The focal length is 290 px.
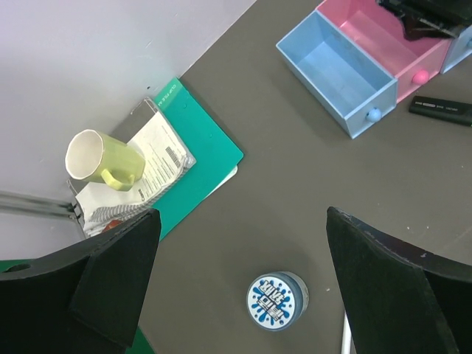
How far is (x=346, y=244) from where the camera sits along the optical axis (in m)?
0.118

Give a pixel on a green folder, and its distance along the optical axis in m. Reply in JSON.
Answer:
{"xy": [207, 147], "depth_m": 0.507}

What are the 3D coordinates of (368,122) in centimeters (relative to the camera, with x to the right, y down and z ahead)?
(18.0, -7.6, 39.8)

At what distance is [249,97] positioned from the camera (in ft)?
1.666

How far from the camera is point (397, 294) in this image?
0.079 metres

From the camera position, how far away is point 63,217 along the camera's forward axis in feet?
2.111

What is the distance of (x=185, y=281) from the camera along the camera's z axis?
1.541 feet

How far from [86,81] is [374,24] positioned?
18.83 inches

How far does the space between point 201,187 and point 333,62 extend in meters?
0.294

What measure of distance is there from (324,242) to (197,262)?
0.674ft

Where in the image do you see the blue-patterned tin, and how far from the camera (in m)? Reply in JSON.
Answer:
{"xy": [278, 301], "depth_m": 0.337}

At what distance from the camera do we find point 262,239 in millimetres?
435

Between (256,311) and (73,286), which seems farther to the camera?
(256,311)

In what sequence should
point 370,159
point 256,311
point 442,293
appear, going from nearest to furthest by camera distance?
point 442,293, point 256,311, point 370,159

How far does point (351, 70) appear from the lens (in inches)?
17.26

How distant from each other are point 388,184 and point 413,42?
0.663ft

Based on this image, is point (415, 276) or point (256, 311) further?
point (256, 311)

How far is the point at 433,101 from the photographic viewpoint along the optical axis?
375mm

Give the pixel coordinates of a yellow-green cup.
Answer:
(99, 158)

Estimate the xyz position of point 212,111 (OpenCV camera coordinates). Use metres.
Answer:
(-0.050, -0.121, 0.532)
